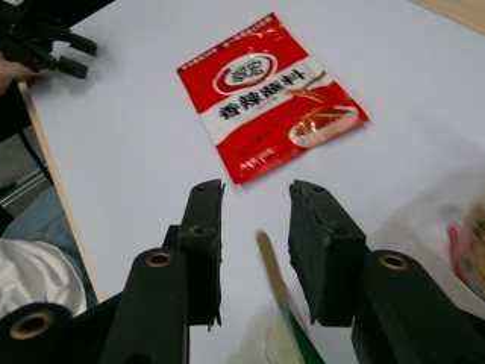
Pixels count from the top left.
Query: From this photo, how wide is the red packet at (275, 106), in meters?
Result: 0.158 metres
